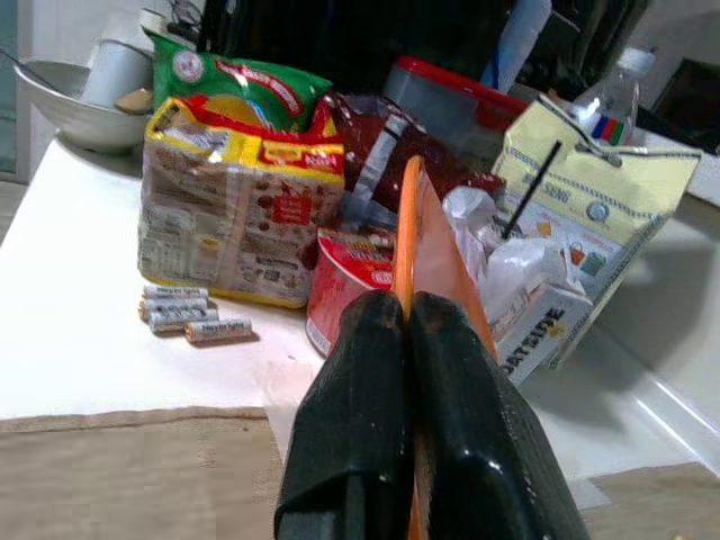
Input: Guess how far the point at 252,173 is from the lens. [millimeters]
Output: Approximately 323 mm.
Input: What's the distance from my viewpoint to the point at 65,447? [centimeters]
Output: Approximately 22.2 cm.
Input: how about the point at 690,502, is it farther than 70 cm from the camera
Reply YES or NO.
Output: NO.
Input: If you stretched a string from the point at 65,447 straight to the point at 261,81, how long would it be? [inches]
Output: Approximately 12.0 in.
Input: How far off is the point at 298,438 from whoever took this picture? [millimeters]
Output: Approximately 65 mm.
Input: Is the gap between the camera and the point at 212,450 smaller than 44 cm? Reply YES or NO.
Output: YES.
